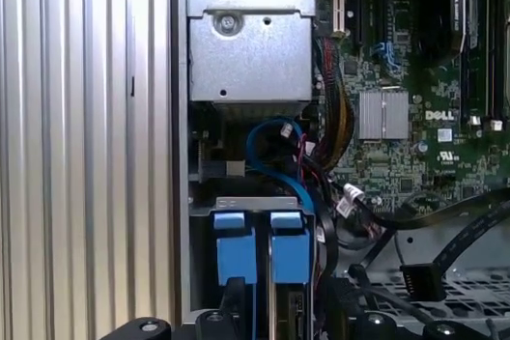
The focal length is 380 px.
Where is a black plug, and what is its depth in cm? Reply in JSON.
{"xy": [420, 281], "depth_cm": 15.1}
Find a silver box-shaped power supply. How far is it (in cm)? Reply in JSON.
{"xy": [251, 54], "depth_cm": 19.4}
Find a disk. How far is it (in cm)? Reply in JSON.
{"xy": [292, 320], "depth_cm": 21.4}
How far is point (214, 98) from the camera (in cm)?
19.4
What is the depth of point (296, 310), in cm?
21.4
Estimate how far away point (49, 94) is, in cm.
35.4
